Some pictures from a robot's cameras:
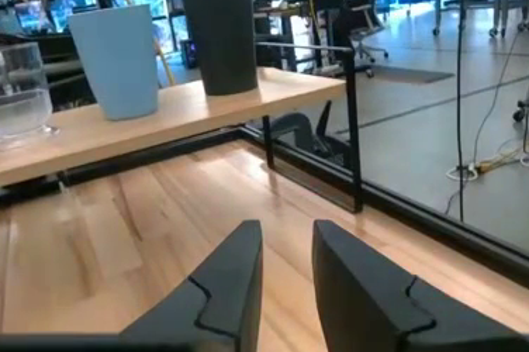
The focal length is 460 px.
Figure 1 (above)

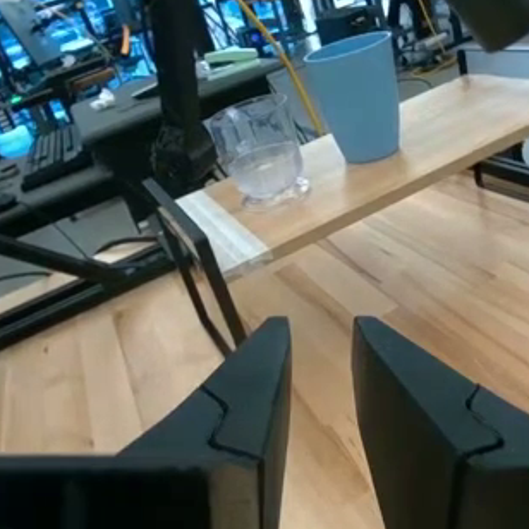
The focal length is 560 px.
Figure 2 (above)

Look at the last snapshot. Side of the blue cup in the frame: right.
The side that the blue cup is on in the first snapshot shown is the left.
